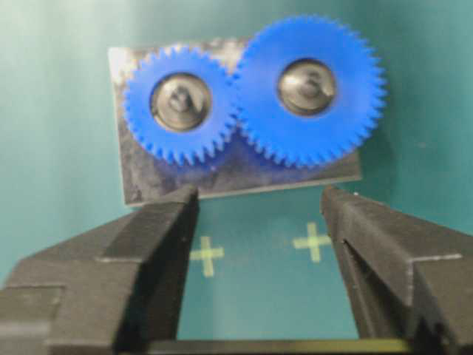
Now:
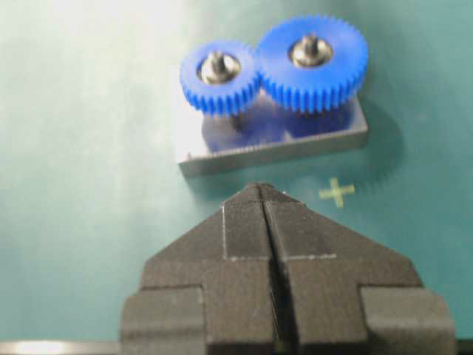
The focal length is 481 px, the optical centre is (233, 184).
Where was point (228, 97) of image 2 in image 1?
[194, 152]
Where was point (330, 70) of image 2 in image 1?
[332, 123]
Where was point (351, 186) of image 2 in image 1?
[331, 236]
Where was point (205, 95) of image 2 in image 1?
[164, 147]
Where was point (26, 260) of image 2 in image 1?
out of view
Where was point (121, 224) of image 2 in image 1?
hidden
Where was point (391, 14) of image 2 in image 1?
out of view
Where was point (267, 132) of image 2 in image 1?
[239, 168]
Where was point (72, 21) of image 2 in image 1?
out of view
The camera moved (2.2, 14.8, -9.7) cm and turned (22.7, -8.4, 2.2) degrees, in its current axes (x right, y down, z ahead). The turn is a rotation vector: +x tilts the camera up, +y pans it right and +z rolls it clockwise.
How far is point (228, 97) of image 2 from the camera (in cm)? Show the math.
In image 1: (194, 152)
Lens distortion: small
With the camera's turn undone = (194, 152) rotated by (-22.7, 8.4, -2.2) degrees = (268, 349)
Parallax in y = 349 − 97 = 252 px
Pixels from centre = 349 − 184 = 165 px
Depth = (focal length × move down − pixels from centre × move ahead) ÷ parallax = (481 × 14.8 − 165 × (-9.7)) ÷ 252 = (7118.8 − (-1600.5)) ÷ 252 = 8719.3 ÷ 252 = 34.6 cm
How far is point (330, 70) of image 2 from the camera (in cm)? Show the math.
In image 1: (332, 123)
Lens distortion: small
With the camera's turn undone = (332, 123) rotated by (-22.7, 8.4, -2.2) degrees = (414, 313)
Parallax in y = 313 − 70 = 243 px
Pixels from centre = 313 − 184 = 129 px
Depth = (focal length × move down − pixels from centre × move ahead) ÷ parallax = (481 × 14.8 − 129 × (-9.7)) ÷ 243 = (7118.8 − (-1251.3)) ÷ 243 = 8370.1 ÷ 243 = 34.4 cm
